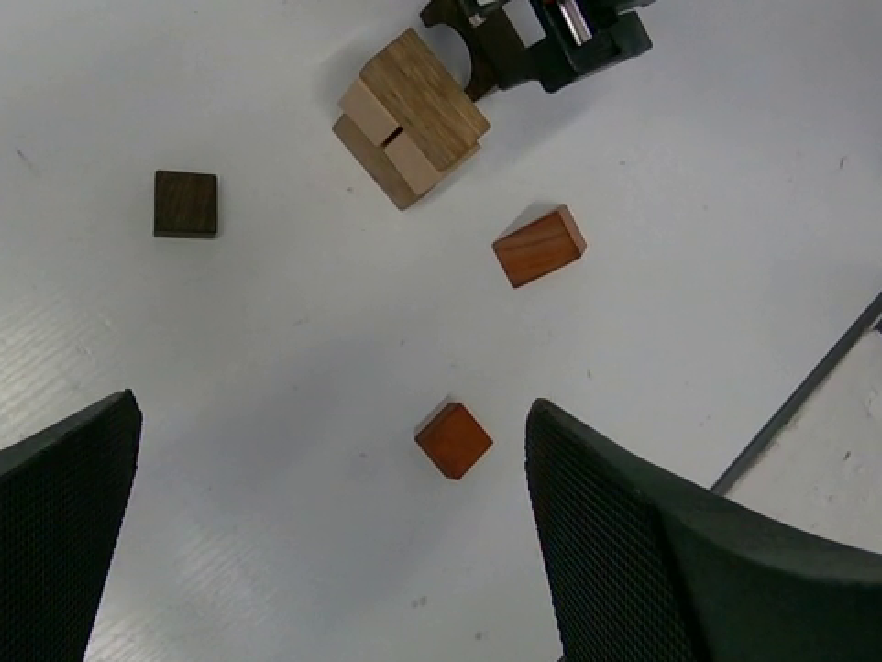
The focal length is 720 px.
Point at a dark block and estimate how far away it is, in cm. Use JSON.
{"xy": [186, 195], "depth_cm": 34.9}
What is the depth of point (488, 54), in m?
0.377
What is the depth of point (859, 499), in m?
0.480
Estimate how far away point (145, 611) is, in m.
0.336
